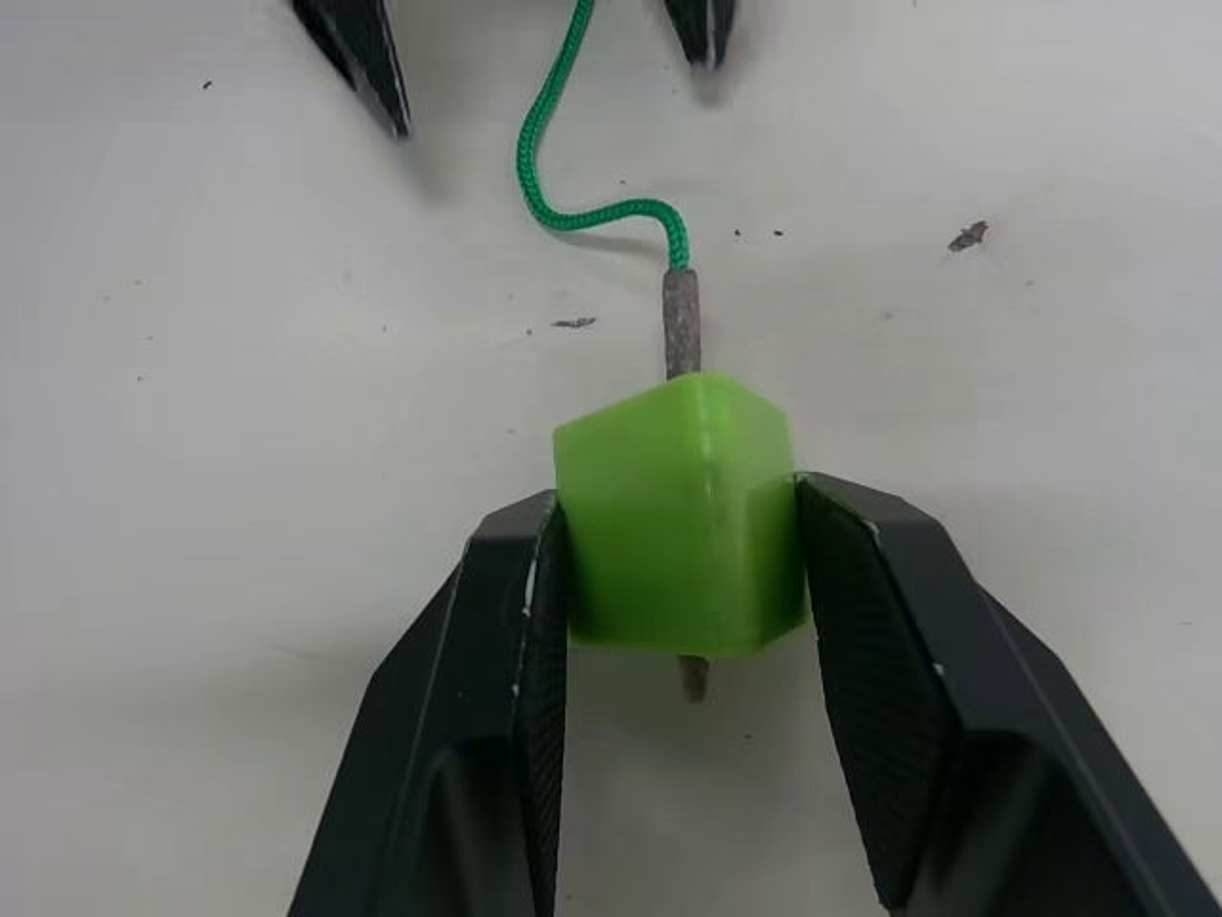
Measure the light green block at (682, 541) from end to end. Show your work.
Real size ≈ 3.0 cm
Edge pixels: (666, 383), (694, 655)
Size in pixels = √((694 − 666)² + (655 − 383)²) = 273 px
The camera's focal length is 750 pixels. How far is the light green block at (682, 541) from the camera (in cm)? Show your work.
Distance from the camera = focal length × real size ÷ size in pixels = 750 × 3.0 ÷ 273 = 8.2 cm
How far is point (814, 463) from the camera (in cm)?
10.2
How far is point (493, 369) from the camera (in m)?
0.113
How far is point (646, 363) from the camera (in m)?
0.111
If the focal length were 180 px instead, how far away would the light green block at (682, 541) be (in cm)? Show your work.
Distance from the camera = focal length × real size ÷ size in pixels = 180 × 3.0 ÷ 273 = 2.0 cm
